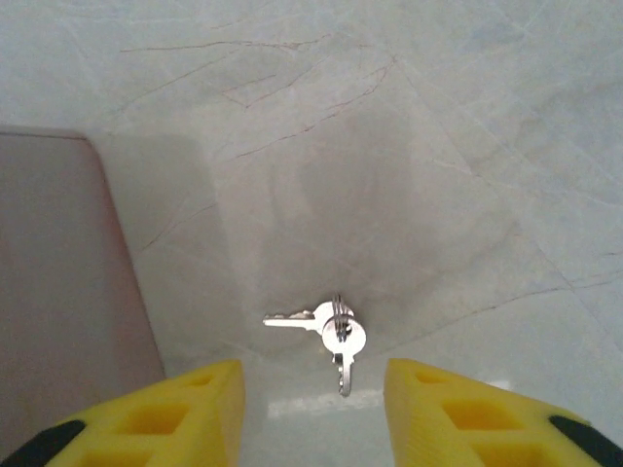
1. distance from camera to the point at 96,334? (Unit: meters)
Approximately 0.110m.
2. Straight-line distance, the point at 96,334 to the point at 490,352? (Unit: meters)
Approximately 0.121m.
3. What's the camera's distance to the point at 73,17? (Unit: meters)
Depth: 0.117m.
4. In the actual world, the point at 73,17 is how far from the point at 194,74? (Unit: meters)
Roughly 0.042m in a straight line.
